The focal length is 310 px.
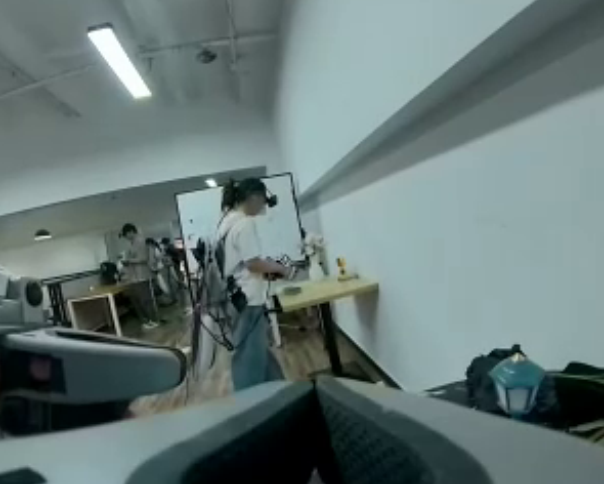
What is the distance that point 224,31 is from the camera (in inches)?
103.81

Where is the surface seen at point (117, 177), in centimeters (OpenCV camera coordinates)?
(-244.4, -83.8, 371.6)

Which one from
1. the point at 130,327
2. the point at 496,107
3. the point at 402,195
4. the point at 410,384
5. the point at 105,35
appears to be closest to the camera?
the point at 496,107

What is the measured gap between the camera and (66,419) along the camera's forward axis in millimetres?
142

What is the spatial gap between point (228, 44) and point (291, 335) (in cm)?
310.0

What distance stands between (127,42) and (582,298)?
142.15 inches

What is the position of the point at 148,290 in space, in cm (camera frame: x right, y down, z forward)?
(-226.8, 71.8, 430.0)

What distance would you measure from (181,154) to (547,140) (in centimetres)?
400.6

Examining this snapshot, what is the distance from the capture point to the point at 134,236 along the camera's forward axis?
413.1 centimetres

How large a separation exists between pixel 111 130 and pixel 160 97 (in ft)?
2.65

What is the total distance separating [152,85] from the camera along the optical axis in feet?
10.71

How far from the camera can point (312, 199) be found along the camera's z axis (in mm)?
3091

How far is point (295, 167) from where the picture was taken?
297.1 cm

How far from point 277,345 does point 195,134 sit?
284.0 centimetres

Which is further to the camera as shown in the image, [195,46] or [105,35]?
[195,46]

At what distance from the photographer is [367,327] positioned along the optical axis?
2137mm

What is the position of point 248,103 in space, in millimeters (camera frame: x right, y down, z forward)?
(-736, -1878, 3949)

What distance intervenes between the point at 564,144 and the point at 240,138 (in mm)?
3837

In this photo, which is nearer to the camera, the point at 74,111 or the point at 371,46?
the point at 371,46

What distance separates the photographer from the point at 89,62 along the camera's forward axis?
2.61 m

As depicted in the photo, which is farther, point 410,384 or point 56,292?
point 56,292

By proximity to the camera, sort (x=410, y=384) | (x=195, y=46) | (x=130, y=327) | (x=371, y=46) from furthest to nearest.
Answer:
1. (x=130, y=327)
2. (x=195, y=46)
3. (x=410, y=384)
4. (x=371, y=46)

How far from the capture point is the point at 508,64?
631 millimetres
